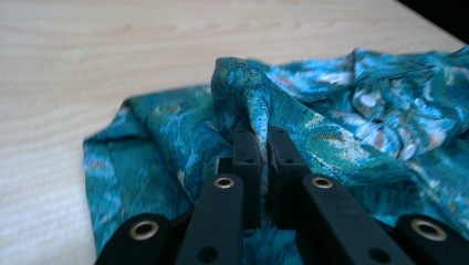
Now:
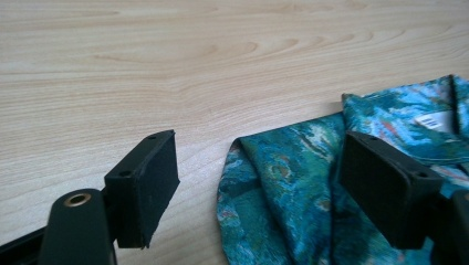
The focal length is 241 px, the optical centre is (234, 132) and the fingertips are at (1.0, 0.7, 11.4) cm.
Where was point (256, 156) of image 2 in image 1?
[142, 105]
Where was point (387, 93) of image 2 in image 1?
[294, 61]
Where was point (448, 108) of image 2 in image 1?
[349, 70]
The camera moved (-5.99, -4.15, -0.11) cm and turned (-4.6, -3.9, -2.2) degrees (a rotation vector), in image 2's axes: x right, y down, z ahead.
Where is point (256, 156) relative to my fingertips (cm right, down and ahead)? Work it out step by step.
Same point in image 1: (142, 105)
Lens distortion: small
Corrected for the turn = (142, 105) rotated by (4.6, 3.9, 2.2) degrees = (161, 83)
Shift in x = 161 - 256 = -95 px
Pixels from centre = 161 - 234 = -73 px
Depth = (focal length * move right - pixels from centre * move ahead) / shift = (241 * (-5.99) - (-73) * (-0.11)) / (-95) = (-1443.59 - 8.03) / (-95) = -1451.62 / (-95) = 15.3 cm
Right of the camera = (x - centre x) * depth / focal length = (256 - 234) * 15.3 / 241 = 1.4 cm
Down from the camera = (y - centre y) * depth / focal length = (156 - 132) * 15.3 / 241 = 1.5 cm
Offset = (right, down, depth) - fingertips = (1.4, 1.5, 15.3) - (1.0, 0.7, 11.4) = (0.4, 0.8, 3.9) cm
Between the fingers? no
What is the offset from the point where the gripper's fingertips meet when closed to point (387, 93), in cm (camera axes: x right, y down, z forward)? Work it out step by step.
Same point in image 1: (294, 61)
Lens distortion: small
Corrected for the turn = (294, 61) rotated by (4.6, 3.9, 2.2) degrees = (317, 41)
Shift in x = 317 - 387 = -70 px
Pixels from centre = 317 - 234 = 83 px
Depth = (focal length * move right - pixels from centre * move ahead) / shift = (241 * (-5.99) - 83 * (-0.11)) / (-70) = (-1443.59 - (-9.13)) / (-70) = -1434.46 / (-70) = 20.5 cm
Right of the camera: about 13.2 cm
Down from the camera: about -3.4 cm
Offset = (right, down, depth) - fingertips = (13.2, -3.4, 20.5) - (1.0, 0.7, 11.4) = (12.2, -4.1, 9.1) cm
Between the fingers? no
